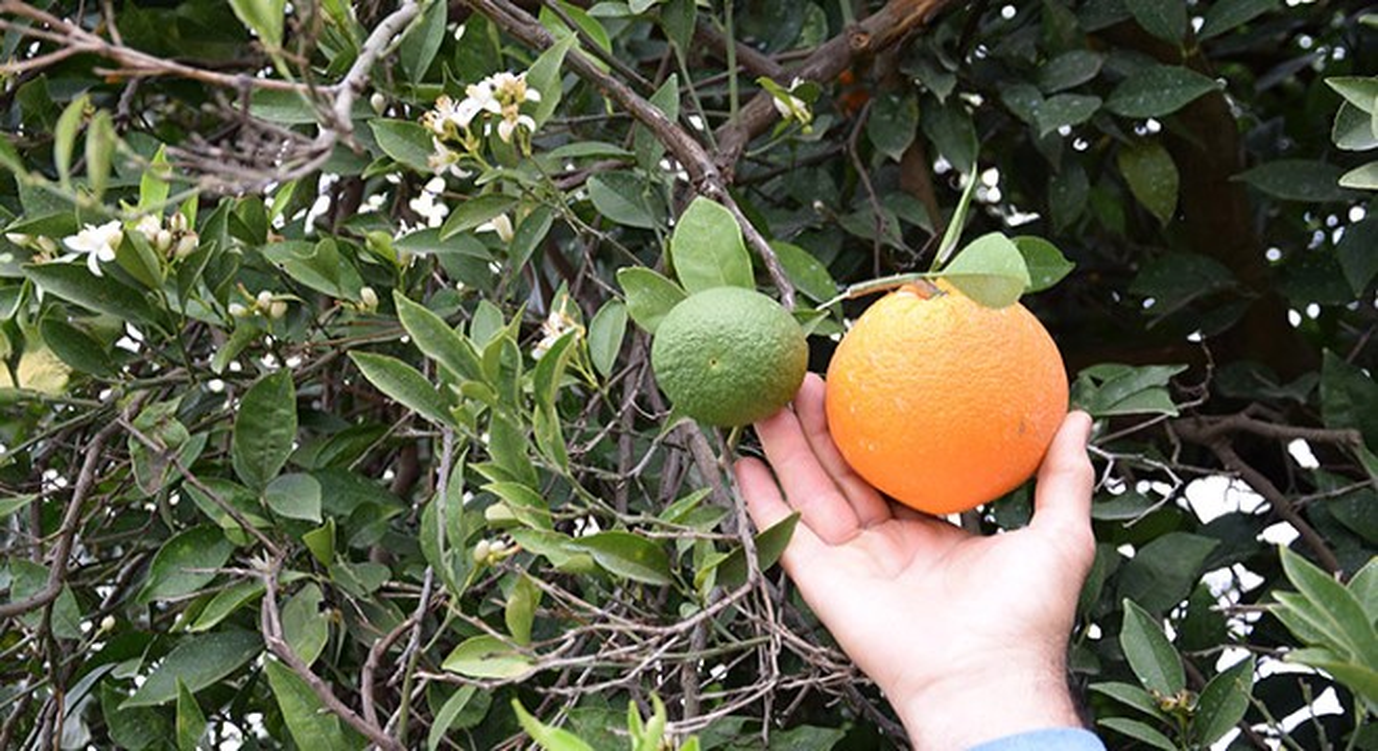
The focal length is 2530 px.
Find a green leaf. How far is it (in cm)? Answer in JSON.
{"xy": [197, 666], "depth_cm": 114.2}
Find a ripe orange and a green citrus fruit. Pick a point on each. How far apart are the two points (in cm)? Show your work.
Ripe orange: at (944, 397), depth: about 97.4 cm
Green citrus fruit: at (729, 355), depth: about 95.4 cm
Gap in the image plane: about 8.5 cm
Depth gap = 97.4 - 95.4 = 2.0 cm
Total distance = sqrt(gap in the image plane^2 + depth gap^2) = sqrt(8.5^2 + 2.0^2) = 8.7 cm
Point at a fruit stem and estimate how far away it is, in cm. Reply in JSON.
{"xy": [888, 286], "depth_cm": 100.5}
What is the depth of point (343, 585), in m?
1.11
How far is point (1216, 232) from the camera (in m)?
1.52
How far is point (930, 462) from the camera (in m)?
0.98
